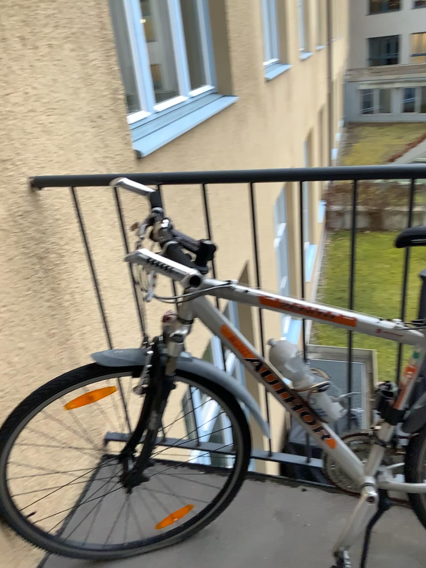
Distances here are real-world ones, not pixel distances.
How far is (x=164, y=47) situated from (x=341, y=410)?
2.38m

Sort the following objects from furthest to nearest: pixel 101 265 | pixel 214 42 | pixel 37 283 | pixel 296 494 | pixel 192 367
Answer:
1. pixel 214 42
2. pixel 101 265
3. pixel 296 494
4. pixel 37 283
5. pixel 192 367

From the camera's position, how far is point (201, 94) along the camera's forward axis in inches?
127

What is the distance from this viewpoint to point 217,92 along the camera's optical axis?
3.49m

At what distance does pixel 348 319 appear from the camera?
3.62 feet

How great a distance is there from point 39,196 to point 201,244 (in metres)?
0.58

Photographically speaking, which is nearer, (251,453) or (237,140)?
(251,453)

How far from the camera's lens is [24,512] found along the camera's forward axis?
1319 mm

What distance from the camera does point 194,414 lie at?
1.34 m

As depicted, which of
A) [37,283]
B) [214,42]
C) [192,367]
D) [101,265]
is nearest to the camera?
[192,367]

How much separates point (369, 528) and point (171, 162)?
1.91 metres

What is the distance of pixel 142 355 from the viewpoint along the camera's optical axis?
3.78 feet

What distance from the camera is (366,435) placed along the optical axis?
1237 mm

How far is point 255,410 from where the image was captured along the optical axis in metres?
1.26

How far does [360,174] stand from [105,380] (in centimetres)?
104

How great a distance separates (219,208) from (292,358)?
246cm

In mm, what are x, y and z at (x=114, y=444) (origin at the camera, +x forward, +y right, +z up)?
(1304, -264, -432)

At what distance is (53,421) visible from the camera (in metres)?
1.49

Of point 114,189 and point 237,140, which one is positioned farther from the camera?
point 237,140

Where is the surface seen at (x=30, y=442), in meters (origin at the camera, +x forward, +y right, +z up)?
(1.39, -0.52, -0.45)

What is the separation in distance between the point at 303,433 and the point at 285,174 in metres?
0.70

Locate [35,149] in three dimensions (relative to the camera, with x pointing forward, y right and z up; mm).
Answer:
(1355, -501, 380)
